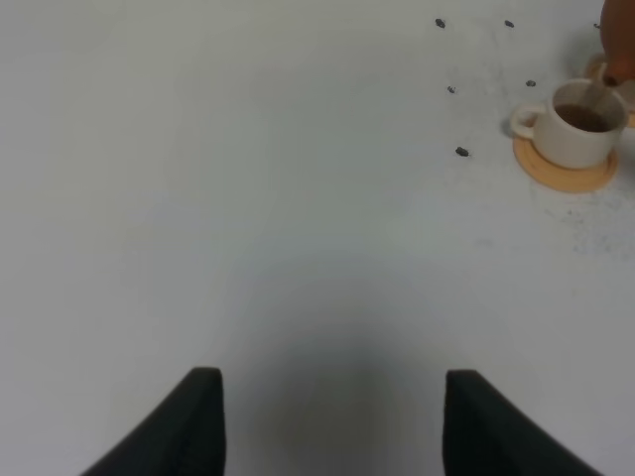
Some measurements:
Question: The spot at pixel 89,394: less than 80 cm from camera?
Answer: yep

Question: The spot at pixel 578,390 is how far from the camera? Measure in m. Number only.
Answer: 0.348

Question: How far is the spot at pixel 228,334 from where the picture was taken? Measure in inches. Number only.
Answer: 13.8

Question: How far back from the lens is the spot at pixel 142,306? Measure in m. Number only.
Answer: 0.357

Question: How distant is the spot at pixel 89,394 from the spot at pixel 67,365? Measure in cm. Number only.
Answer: 2.2

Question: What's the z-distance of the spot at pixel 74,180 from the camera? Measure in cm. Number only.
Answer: 40.0

